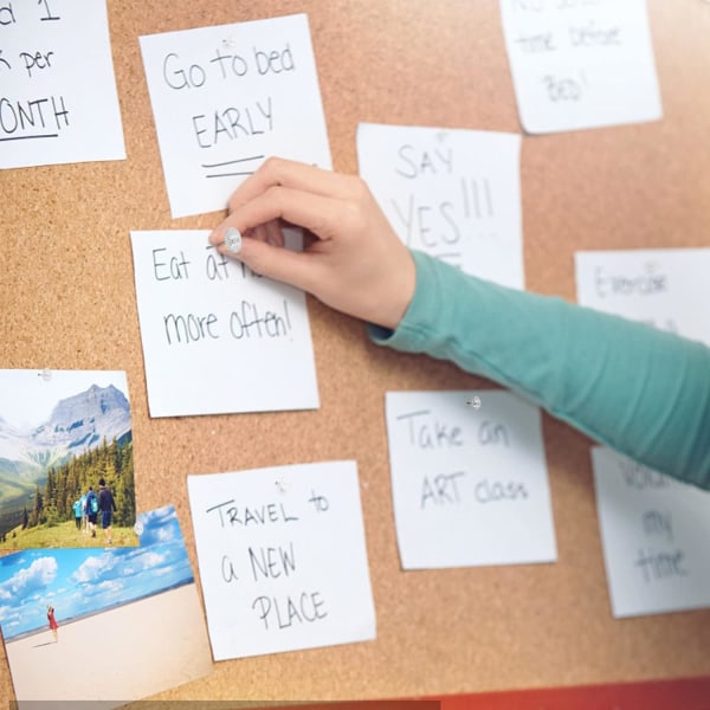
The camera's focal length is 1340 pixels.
**Question:** If you measured from the camera, would the white note card located at [232, 104] or pixel [645, 107] be closer?
**Answer:** The white note card located at [232, 104]

**Question:** How much distance separates the camera from pixel [535, 111]? Use mm.
**Answer:** 860 millimetres

**Question:** What's the distance to pixel [536, 499] from the camera position? Use mm.
**Answer:** 855 millimetres

**Question:** Please report the distance between the lens and pixel [255, 186]. Use mm.
**Answer:** 756 millimetres

**Question:** How far is the white note card located at [232, 104] to pixel [255, 186]? Use mm.
**Answer:** 54 millimetres

**Question:** Measure the straight-line distance from pixel [536, 499] to pixel [535, 111]. Use mm.
**Answer:** 249 millimetres

